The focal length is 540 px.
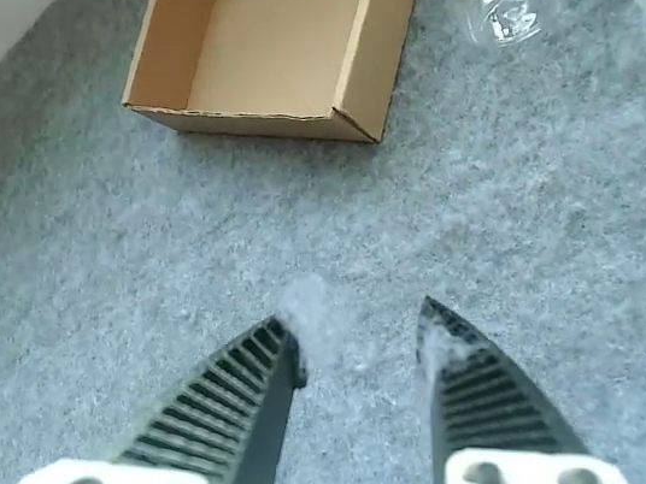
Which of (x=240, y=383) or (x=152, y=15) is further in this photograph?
(x=152, y=15)

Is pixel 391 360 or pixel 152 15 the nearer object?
pixel 391 360

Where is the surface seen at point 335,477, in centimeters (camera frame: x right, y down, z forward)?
(0.6, 10.2, 23.9)

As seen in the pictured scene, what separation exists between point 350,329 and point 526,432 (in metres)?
0.162

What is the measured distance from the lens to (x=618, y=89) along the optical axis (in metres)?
0.202

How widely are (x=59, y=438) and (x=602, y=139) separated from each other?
0.349 m

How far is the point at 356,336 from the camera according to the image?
0.245 metres

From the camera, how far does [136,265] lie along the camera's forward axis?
0.339 metres

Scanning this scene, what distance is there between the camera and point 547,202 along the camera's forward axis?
0.686 ft

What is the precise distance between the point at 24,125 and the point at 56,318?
178mm

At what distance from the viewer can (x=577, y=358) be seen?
0.639ft

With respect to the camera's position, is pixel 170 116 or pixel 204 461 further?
pixel 170 116

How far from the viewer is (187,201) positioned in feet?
1.060

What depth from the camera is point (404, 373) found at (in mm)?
229

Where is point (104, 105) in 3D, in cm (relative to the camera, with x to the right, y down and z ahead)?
(-15.7, -9.8, 39.1)

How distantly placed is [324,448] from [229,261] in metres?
0.109

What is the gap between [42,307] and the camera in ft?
1.269

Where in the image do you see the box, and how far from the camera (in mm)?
[277,29], 304 mm
